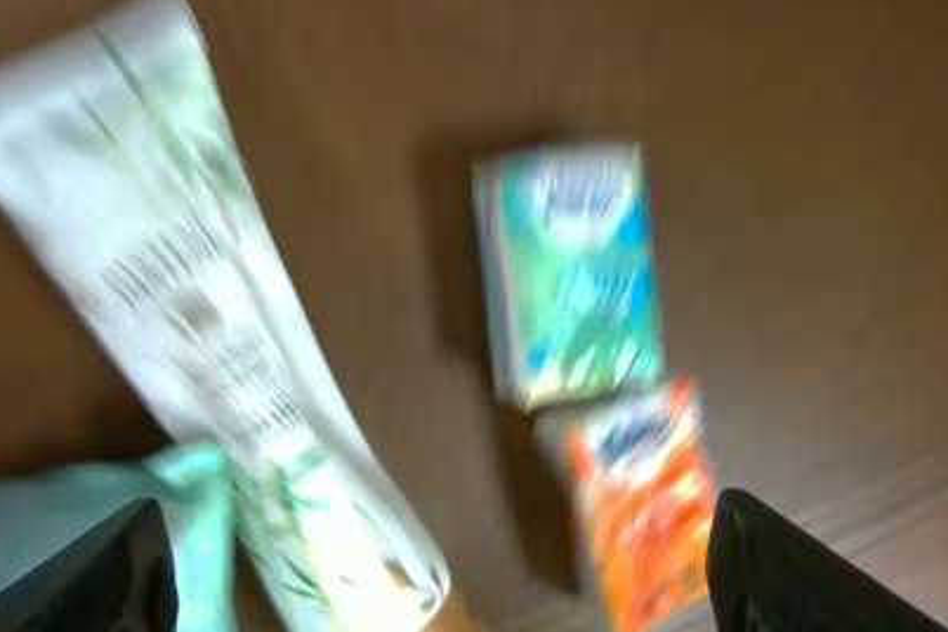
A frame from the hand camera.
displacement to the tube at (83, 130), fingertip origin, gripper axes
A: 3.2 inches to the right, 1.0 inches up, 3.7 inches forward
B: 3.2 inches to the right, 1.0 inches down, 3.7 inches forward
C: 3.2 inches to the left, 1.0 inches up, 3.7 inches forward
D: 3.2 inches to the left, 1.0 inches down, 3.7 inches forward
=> C
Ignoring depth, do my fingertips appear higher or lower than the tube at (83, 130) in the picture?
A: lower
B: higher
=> A
